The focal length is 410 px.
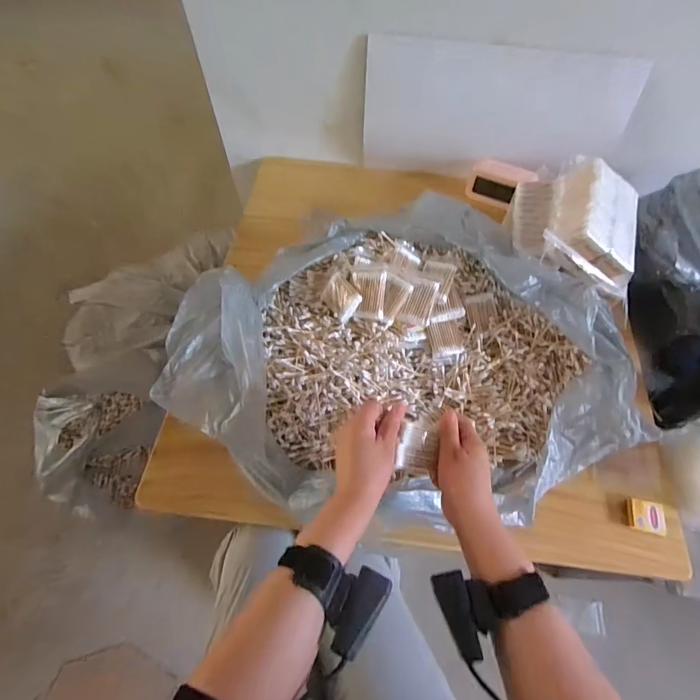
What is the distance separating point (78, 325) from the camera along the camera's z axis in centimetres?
120.4

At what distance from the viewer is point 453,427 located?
476mm

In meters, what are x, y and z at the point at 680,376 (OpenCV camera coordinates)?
(0.623, 0.048, 0.755)

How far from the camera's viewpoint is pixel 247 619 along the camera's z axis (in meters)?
0.365

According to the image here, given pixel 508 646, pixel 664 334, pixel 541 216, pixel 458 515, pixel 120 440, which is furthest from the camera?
pixel 120 440

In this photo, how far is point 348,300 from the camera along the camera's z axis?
25.37 inches

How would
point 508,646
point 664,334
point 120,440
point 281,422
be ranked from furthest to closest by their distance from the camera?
point 120,440 → point 664,334 → point 281,422 → point 508,646

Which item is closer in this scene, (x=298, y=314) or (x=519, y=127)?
(x=298, y=314)

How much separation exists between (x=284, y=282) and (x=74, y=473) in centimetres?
63.8

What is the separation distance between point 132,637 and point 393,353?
39.88 inches

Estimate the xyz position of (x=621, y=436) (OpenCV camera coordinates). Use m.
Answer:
(0.370, 0.117, 0.552)

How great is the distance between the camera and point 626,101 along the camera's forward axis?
74.3cm

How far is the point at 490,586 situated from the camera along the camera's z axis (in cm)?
38.4

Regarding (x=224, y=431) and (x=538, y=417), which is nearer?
(x=224, y=431)

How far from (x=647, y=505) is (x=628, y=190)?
51.9cm

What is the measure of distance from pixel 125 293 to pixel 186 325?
77.4 centimetres

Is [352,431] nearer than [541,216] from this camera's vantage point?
Yes

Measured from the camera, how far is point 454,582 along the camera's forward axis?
39.3 centimetres

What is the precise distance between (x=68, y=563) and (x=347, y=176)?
1139mm

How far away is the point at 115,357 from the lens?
1.196 meters

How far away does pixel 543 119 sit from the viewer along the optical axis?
823mm

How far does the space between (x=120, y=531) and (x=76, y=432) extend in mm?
273

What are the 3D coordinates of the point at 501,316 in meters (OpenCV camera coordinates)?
(0.264, -0.060, 0.702)
